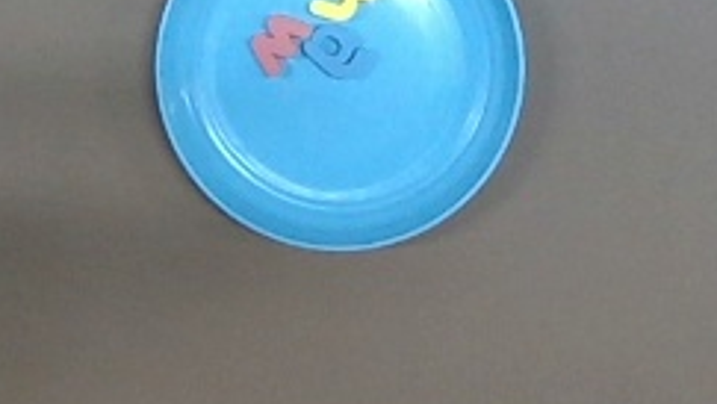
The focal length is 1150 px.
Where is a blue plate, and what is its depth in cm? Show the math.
Location: (337, 30)
Edges: (157, 67), (523, 67)
Apparent span = 523 - 157 = 366 px
True span ≈ 19.7 cm
Distance from the camera = focal length * true span / apparent span = 1150 * 19.7 / 366 = 61.9 cm
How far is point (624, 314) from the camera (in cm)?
64.5
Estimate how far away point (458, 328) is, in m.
0.648
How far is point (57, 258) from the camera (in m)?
0.649
